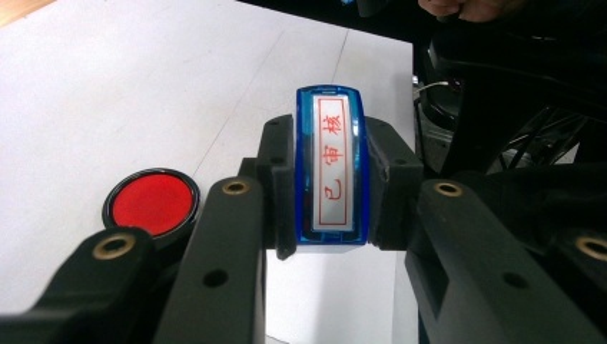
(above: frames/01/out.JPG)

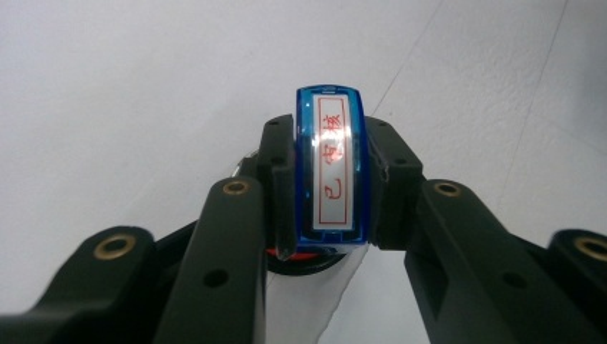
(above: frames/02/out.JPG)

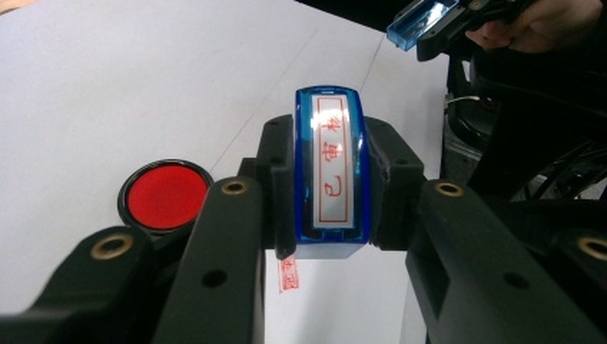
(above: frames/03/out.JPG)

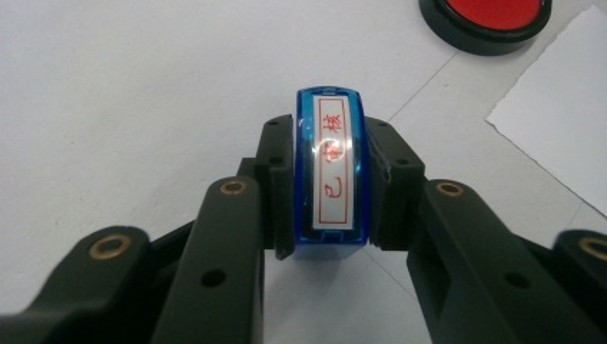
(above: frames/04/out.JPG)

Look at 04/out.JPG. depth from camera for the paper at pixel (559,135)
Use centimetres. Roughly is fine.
15 centimetres, roughly.
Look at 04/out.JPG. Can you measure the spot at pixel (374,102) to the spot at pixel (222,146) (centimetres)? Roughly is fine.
About 8 centimetres, straight-line.
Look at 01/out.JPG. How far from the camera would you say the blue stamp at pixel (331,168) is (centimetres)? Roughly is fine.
Close to 8 centimetres.
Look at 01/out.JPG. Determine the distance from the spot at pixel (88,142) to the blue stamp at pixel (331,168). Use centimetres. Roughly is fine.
I get 28 centimetres.
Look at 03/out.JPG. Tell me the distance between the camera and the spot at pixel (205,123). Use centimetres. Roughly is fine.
I'd estimate 30 centimetres.
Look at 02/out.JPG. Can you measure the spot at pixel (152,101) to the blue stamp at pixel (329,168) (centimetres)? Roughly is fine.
Roughly 14 centimetres in a straight line.
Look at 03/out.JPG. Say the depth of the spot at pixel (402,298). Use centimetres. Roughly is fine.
That's 23 centimetres.
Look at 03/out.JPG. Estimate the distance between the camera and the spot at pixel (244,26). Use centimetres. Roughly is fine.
The spot at pixel (244,26) sits about 42 centimetres away.
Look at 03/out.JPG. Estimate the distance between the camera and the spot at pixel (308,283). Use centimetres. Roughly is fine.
Around 22 centimetres.
